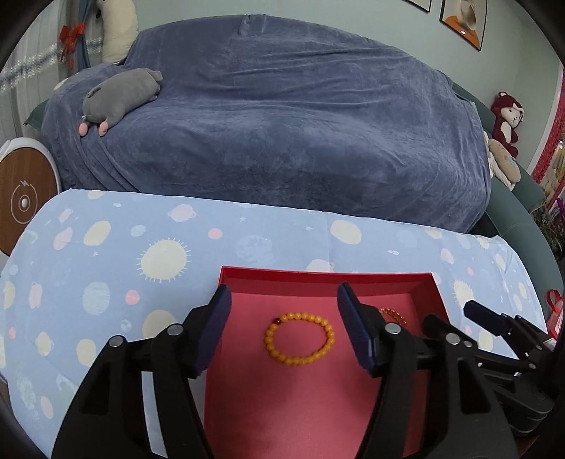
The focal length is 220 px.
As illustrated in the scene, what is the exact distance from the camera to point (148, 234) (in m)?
0.253

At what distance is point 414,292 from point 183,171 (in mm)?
713

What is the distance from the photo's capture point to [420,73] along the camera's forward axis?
881 millimetres

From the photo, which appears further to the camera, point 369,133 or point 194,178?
point 369,133

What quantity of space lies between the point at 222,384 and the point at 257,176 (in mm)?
620

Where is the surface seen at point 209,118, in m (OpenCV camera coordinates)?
(-0.261, -0.397, 0.669)

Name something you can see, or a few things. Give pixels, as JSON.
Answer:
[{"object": "yellow bead bracelet", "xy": [299, 338]}]

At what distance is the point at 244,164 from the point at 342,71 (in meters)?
0.717

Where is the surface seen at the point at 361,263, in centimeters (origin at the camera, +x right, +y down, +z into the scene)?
(10.4, 4.5, 27.5)

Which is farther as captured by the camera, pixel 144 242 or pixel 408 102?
pixel 408 102

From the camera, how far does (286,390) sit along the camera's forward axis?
0.516 ft

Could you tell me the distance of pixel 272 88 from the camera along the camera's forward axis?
82.8 centimetres

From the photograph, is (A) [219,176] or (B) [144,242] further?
(A) [219,176]

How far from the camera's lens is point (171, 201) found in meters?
0.303

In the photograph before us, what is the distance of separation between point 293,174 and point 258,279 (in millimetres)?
543

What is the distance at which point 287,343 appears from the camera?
0.190 meters

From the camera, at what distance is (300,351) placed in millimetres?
185

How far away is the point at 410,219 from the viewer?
81.1 centimetres
